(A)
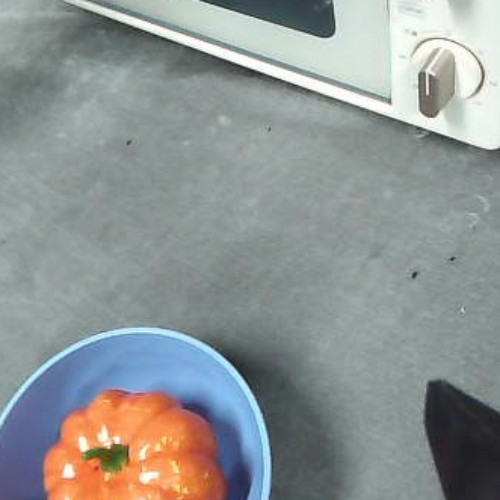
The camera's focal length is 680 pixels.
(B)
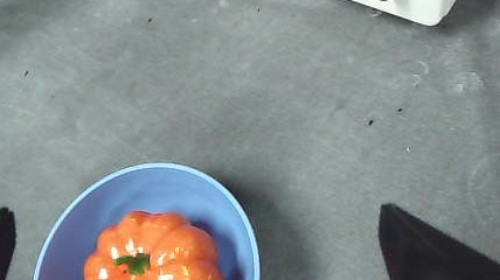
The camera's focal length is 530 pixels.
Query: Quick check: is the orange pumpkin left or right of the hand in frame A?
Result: left
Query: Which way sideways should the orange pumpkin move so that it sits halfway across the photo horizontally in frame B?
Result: right
